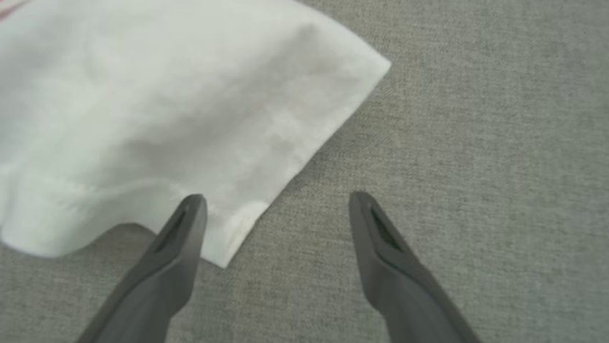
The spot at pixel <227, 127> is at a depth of 3.9 inches.
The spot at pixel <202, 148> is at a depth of 3.9 inches.
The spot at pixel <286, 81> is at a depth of 4.1 inches.
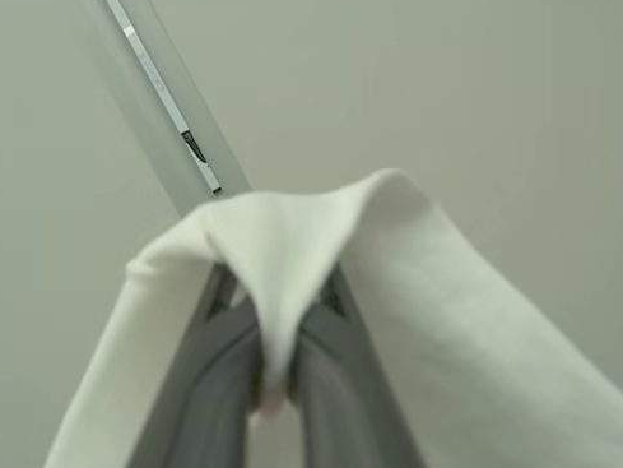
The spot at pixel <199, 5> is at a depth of 17.7 inches.
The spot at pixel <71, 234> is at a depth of 20.1 inches.
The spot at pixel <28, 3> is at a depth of 18.7 inches.
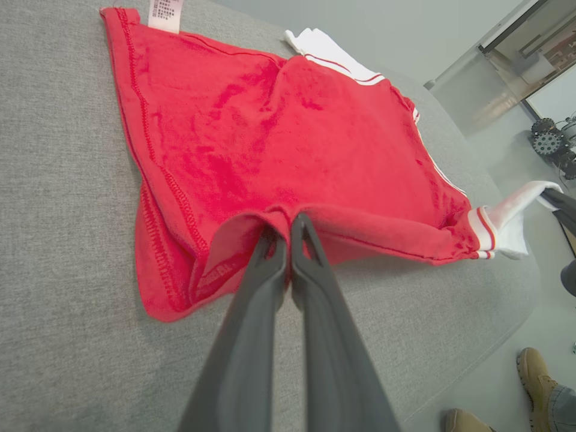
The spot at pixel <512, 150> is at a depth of 94.4 inches.
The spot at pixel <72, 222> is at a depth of 6.0 inches.
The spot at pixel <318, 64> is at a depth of 13.9 inches.
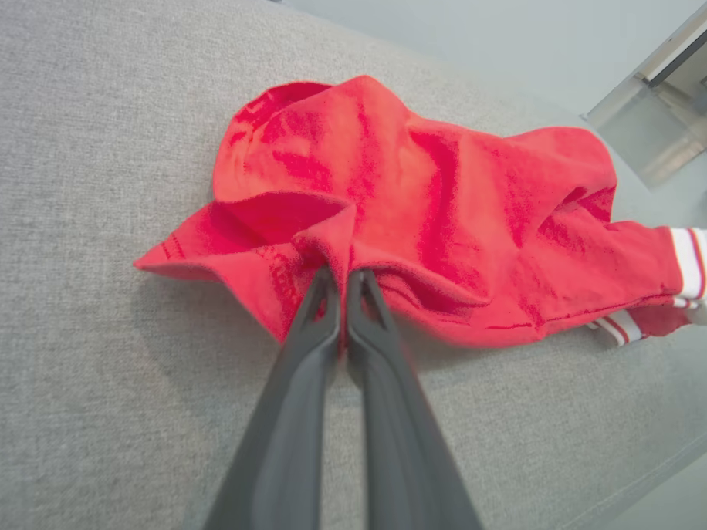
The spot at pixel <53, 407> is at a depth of 4.8 inches.
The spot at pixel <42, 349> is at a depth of 5.0 inches.
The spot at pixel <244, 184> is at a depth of 7.5 inches.
